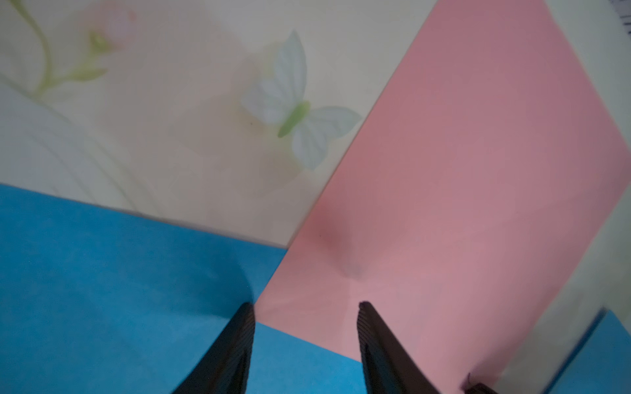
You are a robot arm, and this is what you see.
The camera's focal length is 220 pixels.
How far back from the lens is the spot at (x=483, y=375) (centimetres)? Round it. 16cm
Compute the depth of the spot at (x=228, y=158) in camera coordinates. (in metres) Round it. 0.08m
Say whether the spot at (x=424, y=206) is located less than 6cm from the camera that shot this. Nope
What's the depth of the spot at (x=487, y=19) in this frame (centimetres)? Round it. 10cm
